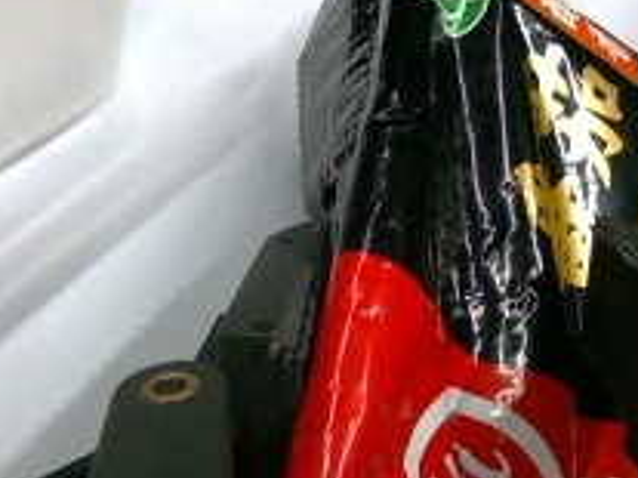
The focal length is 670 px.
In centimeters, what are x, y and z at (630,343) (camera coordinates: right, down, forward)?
(3.9, 1.3, 8.0)

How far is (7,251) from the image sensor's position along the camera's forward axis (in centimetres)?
13.8

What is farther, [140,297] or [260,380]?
[140,297]

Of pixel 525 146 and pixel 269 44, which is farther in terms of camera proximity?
pixel 269 44

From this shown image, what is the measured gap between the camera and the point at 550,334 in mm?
88

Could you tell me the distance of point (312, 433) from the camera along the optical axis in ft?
0.239

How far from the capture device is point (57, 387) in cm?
12.4

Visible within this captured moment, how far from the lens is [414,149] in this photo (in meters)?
0.091

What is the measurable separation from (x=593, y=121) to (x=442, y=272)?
0.041 metres

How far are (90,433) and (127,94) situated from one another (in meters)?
0.086

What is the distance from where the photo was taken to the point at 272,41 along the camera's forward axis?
19.7 centimetres

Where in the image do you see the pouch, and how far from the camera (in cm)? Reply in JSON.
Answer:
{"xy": [476, 214], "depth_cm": 9.1}

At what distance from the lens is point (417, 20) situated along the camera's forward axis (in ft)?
0.320

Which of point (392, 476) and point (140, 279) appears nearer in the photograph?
point (392, 476)

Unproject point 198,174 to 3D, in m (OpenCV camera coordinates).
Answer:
(-0.027, -0.015, 0.161)

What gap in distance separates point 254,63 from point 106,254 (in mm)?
75

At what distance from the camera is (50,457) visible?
0.117 metres

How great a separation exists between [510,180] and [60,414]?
86mm
